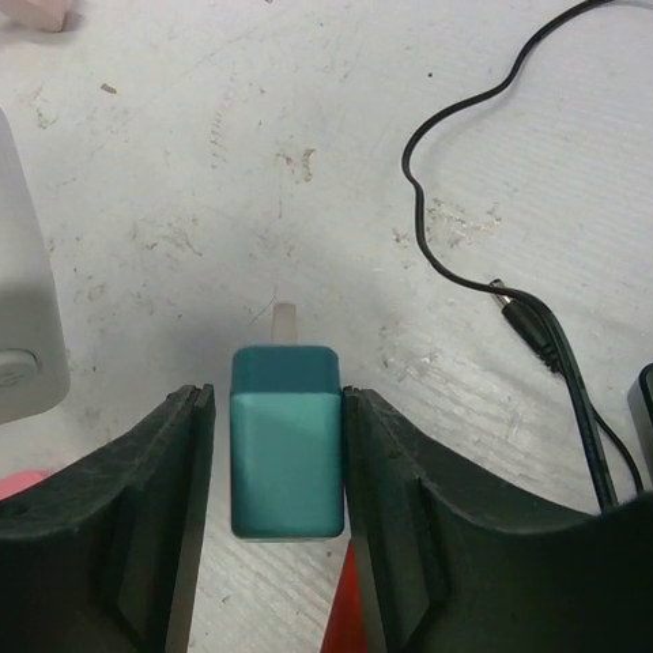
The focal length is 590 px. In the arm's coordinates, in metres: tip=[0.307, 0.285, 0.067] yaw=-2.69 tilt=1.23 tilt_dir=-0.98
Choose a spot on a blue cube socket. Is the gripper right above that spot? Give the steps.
Blue cube socket: at (285, 377)
Going straight down, the gripper lands at: (274, 398)
Error right in the image: about 0.008 m
Error up in the image: about 0.001 m
Image right, in the arm's axes = (cos(yaw), sin(yaw)) = (cos(-2.69), sin(-2.69)) = (-0.900, -0.436)
Image up, in the arm's axes = (-sin(yaw), cos(yaw)) = (0.436, -0.900)
Move = error right * image right + error up * image up = 0.008 * (-0.900, -0.436) + 0.001 * (0.436, -0.900) = (-0.007, -0.004) m
Goal = tip + move = (0.307, 0.285) + (-0.007, -0.004) = (0.300, 0.281) m
Length of the move = sqrt((-0.007)^2 + (-0.004)^2) = 0.008 m
Lined up (within 0.02 m)? 0.008 < 0.02, so yes
